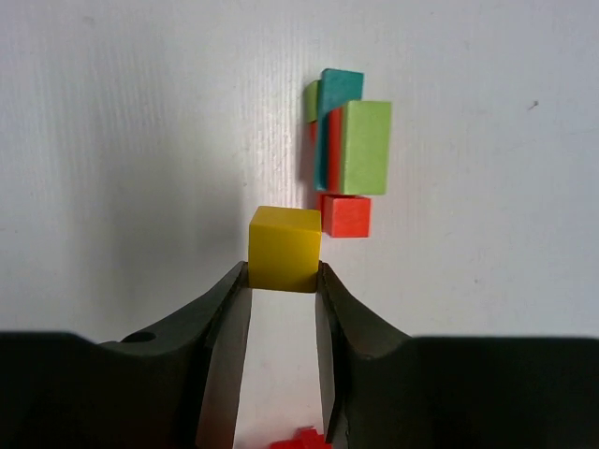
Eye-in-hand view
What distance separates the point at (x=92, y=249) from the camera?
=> Around 24.8 cm.
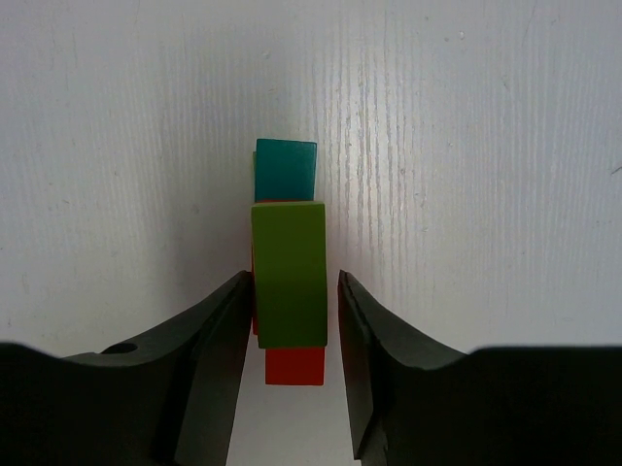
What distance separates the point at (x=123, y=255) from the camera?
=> Around 19.9 cm.
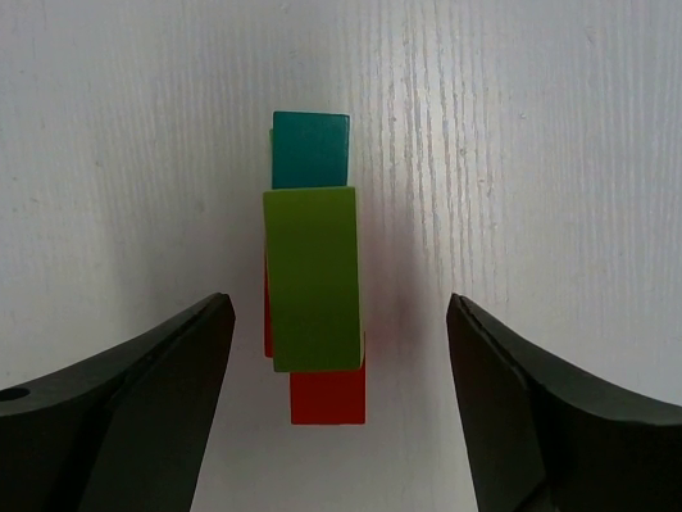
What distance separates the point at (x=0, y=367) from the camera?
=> Around 21.8 cm.
